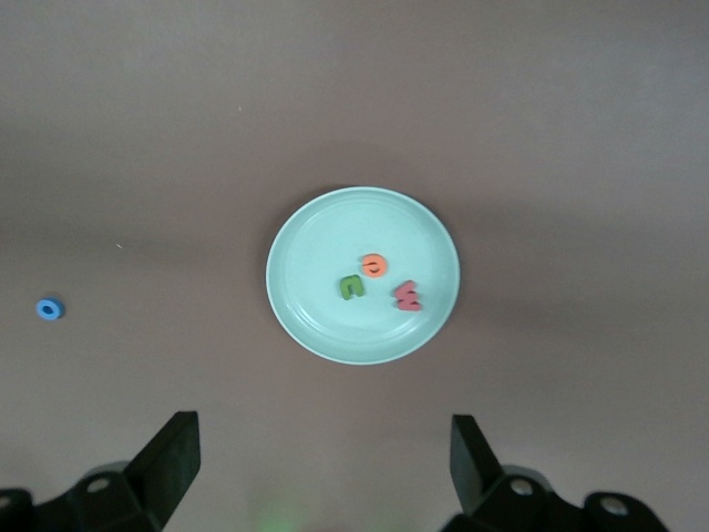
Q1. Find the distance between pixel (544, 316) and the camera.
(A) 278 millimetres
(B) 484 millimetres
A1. B

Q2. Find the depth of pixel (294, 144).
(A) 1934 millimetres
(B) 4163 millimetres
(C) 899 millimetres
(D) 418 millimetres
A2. D

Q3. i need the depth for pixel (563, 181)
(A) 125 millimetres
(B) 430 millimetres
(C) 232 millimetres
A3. B

